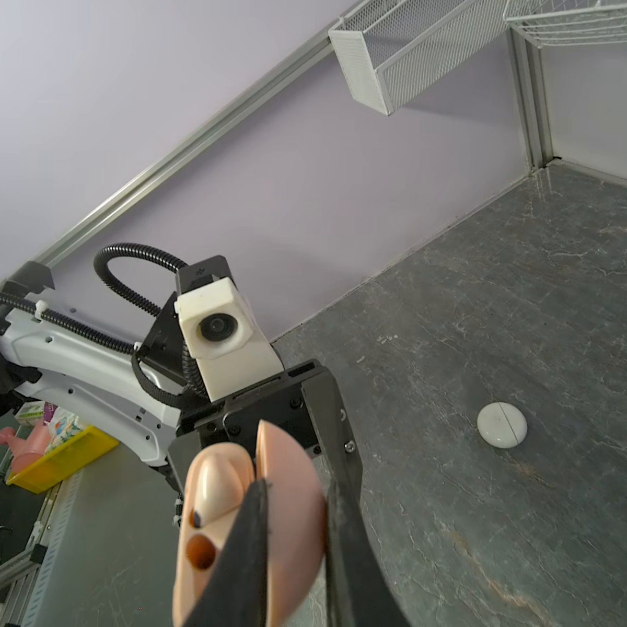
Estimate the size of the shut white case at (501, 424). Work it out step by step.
Physical span ≈ 5.1 cm
Edges: (485, 441), (518, 408)
Span in the image = √((518 - 485)² + (441 - 408)²) = 47 px
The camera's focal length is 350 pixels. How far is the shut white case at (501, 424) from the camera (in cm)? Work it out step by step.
Distance from the camera = focal length × physical span / span in the image = 350 × 5.1 / 47 = 38.0 cm
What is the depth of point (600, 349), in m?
0.42
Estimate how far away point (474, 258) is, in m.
0.61
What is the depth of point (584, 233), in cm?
52.6
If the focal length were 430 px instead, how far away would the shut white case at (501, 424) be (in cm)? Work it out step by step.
Distance from the camera = focal length × physical span / span in the image = 430 × 5.1 / 47 = 46.7 cm
